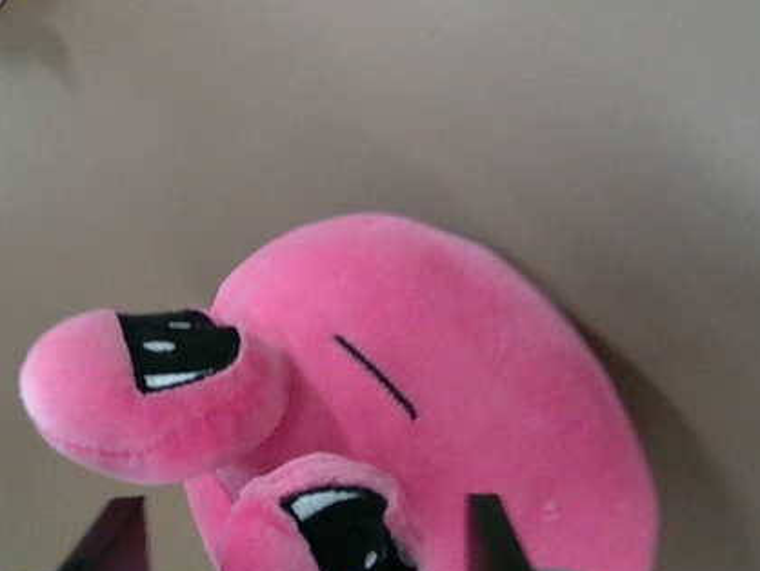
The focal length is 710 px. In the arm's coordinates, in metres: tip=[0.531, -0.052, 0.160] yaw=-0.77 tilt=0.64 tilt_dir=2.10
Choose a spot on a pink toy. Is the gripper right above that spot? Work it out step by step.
Pink toy: at (373, 373)
Where the gripper would land: (305, 519)
Gap right in the image ≈ -0.005 m, after correcting for the viewing angle (in raw pixels, the point is right of the landing spot)
Gap up in the image ≈ 0.030 m
Image right, in the arm's axes = (cos(yaw), sin(yaw)) = (cos(-0.77), sin(-0.77)) = (0.718, -0.696)
Image up, in the arm's axes = (-sin(yaw), cos(yaw)) = (0.696, 0.718)
Move = gap right · image right + gap up · image up = -0.005 · (0.718, -0.696) + 0.030 · (0.696, 0.718) = (0.017, 0.025) m
New position = tip + move = (0.531, -0.052) + (0.017, 0.025) = (0.548, -0.027) m
Distance to move = √(0.017² + 0.025²) = 0.030 m
Lined up (within 0.02 m)? 0.030 ≥ 0.02, so no
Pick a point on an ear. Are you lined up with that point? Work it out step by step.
Ear: at (142, 397)
Where the gripper would land: (305, 519)
Gap right in the image ≈ -0.032 m
Gap up in the image ≈ 0.029 m
Image right, in the arm's axes = (cos(yaw), sin(yaw)) = (cos(-0.77), sin(-0.77)) = (0.718, -0.696)
Image up, in the arm's axes = (-sin(yaw), cos(yaw)) = (0.696, 0.718)
Move = gap right · image right + gap up · image up = -0.032 · (0.718, -0.696) + 0.029 · (0.696, 0.718) = (-0.003, 0.043) m
New position = tip + move = (0.531, -0.052) + (-0.003, 0.043) = (0.528, -0.009) m
Distance to move = √((-0.003)² + 0.043²) = 0.043 m
Lined up (within 0.02 m)? 0.043 ≥ 0.02, so no
